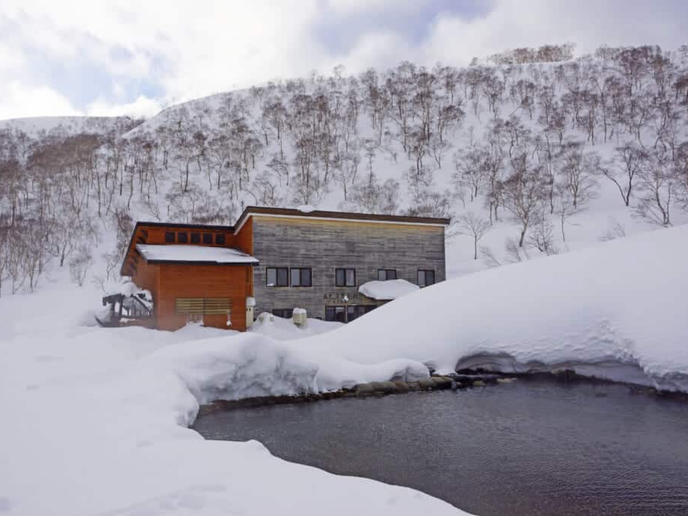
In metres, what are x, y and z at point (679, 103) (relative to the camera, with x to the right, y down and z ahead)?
(50.34, -23.27, 65.11)

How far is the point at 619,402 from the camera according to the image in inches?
457

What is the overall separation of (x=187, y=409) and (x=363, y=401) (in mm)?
5058

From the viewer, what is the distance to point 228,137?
242 feet

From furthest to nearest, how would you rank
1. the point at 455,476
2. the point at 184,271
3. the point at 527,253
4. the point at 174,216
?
the point at 174,216
the point at 527,253
the point at 184,271
the point at 455,476

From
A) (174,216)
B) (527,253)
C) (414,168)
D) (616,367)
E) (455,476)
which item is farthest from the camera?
(414,168)

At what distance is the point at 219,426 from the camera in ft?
32.6

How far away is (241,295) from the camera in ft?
75.2

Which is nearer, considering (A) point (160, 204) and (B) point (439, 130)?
(A) point (160, 204)

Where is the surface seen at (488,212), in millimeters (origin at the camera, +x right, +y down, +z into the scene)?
(17843, -5624, 53191)

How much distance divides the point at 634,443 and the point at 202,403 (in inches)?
390

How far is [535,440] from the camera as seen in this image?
8.75 metres

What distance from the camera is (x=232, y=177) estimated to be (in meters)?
66.5

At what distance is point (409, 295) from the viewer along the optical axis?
64.0 feet

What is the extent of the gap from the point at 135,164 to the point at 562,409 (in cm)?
6921

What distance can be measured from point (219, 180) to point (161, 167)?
11.5 m

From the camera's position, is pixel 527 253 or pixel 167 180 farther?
pixel 167 180

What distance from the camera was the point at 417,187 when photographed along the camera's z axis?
60913mm

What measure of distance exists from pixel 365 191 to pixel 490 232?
19.7m

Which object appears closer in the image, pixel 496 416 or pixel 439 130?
pixel 496 416

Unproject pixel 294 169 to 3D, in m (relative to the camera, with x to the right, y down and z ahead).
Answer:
(-8.03, -14.44, 69.47)

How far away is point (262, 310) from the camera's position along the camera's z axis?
79.0ft

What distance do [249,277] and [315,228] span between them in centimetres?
492
